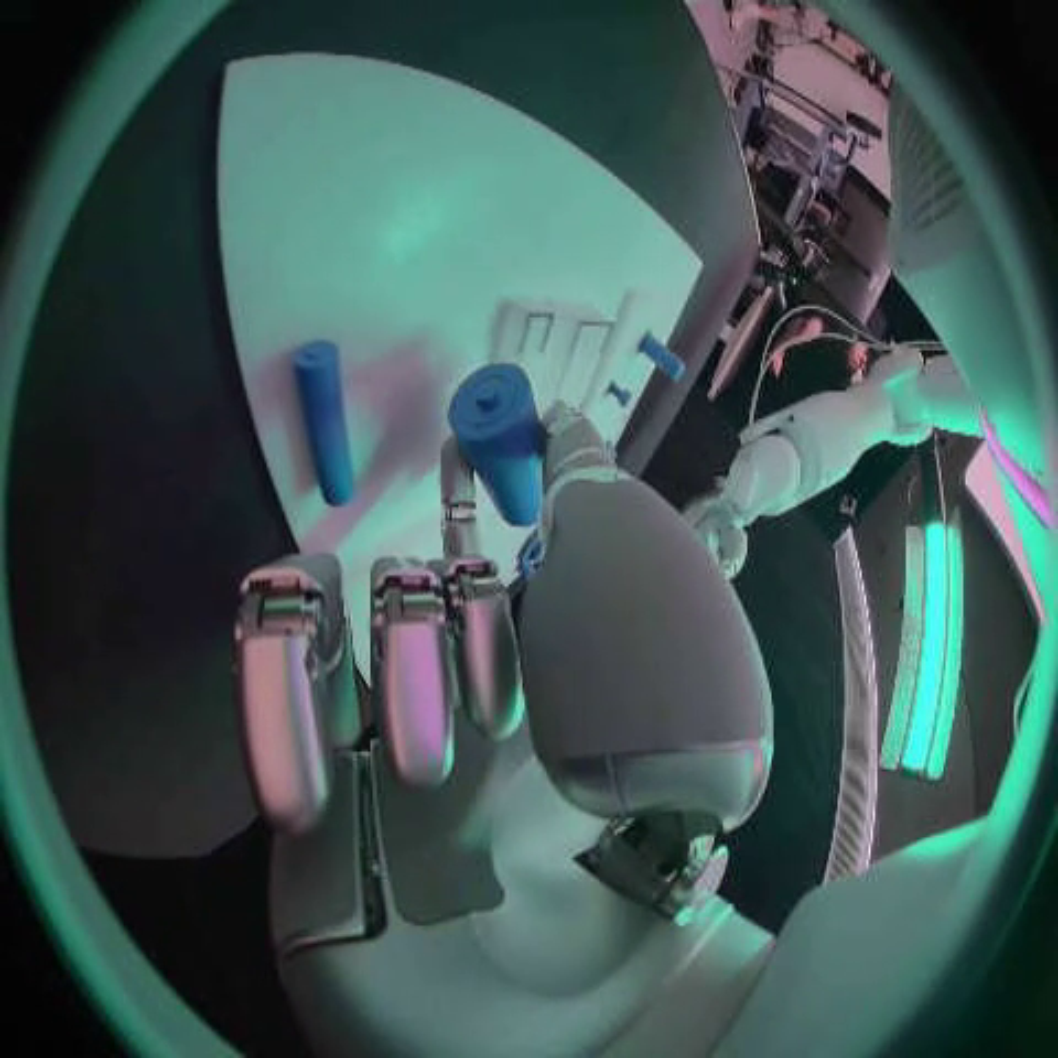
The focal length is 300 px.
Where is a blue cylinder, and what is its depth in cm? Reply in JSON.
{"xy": [318, 373], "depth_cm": 6.9}
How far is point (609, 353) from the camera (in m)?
0.209
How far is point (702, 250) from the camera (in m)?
0.221
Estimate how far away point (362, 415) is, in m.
0.105
